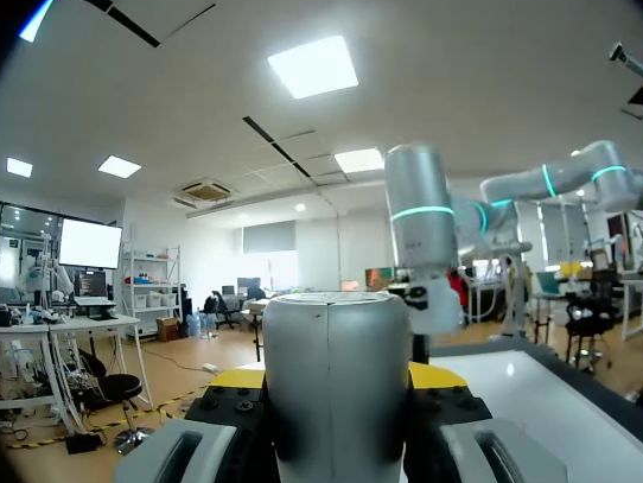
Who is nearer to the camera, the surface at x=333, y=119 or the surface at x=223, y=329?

surface at x=333, y=119

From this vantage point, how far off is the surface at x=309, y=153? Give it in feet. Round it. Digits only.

10

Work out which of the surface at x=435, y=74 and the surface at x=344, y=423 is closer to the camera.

surface at x=344, y=423

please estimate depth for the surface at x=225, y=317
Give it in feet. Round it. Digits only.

17

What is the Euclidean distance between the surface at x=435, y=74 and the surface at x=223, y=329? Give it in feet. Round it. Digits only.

18

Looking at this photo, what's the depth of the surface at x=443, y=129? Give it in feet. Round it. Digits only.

8

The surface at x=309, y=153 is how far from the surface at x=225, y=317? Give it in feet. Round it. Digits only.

13

